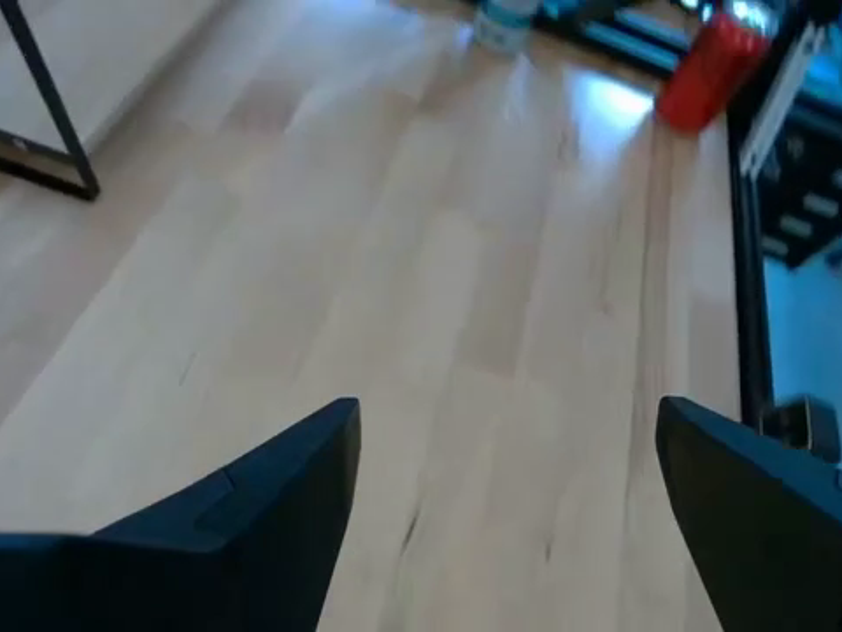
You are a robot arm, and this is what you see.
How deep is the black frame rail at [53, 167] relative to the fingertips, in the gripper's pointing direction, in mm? 292 mm
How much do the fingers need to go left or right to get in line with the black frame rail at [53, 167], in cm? left 27.8 cm
